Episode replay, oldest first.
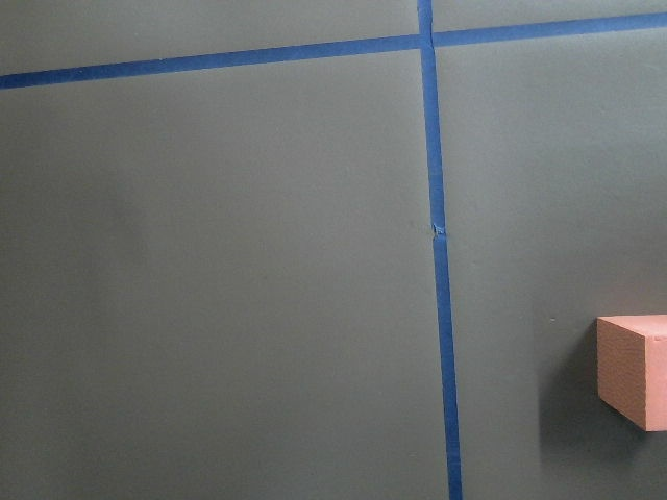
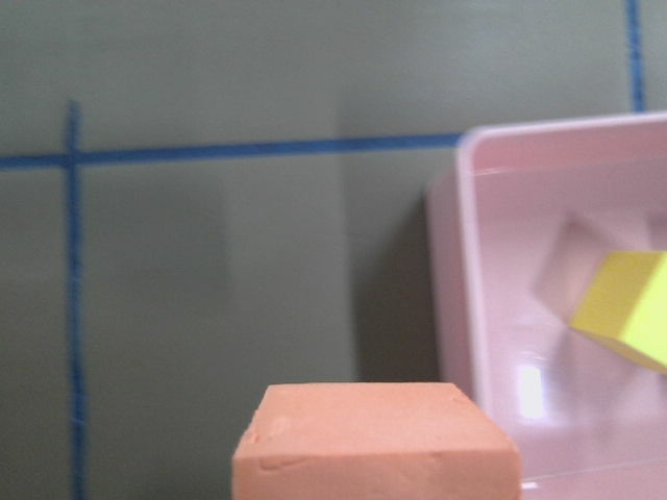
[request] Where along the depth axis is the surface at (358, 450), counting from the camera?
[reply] Approx. 11.8 centimetres
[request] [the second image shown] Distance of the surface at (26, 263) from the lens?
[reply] Approx. 32.2 centimetres
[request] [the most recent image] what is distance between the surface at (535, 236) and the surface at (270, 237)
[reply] Approx. 18.6 centimetres
